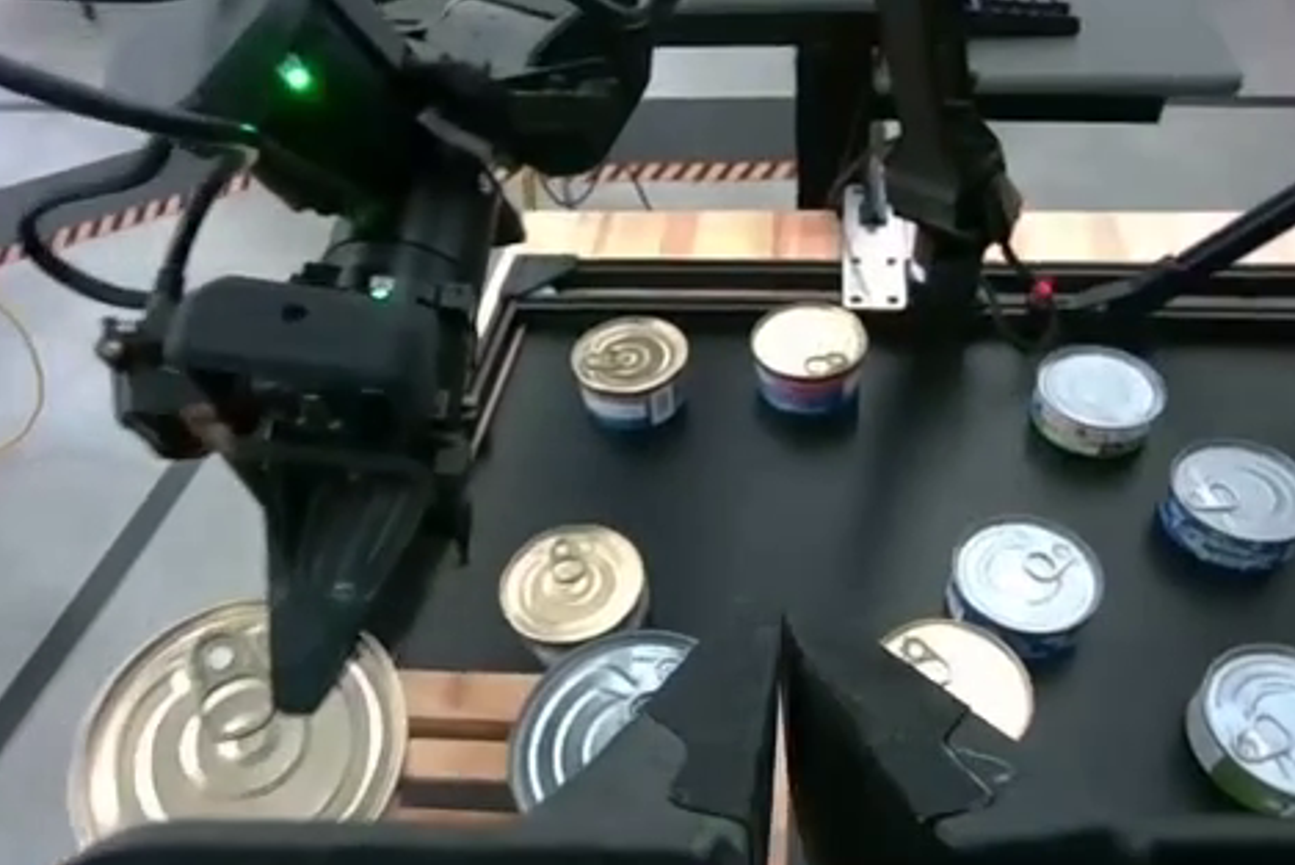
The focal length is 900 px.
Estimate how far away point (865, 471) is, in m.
0.634
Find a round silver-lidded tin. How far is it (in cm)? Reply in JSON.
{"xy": [1285, 728], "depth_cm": 45.1}
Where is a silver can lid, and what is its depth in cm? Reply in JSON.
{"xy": [628, 355], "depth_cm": 67.4}
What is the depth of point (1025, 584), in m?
0.523
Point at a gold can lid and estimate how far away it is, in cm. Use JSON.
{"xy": [572, 576], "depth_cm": 54.2}
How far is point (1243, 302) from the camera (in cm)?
69.9
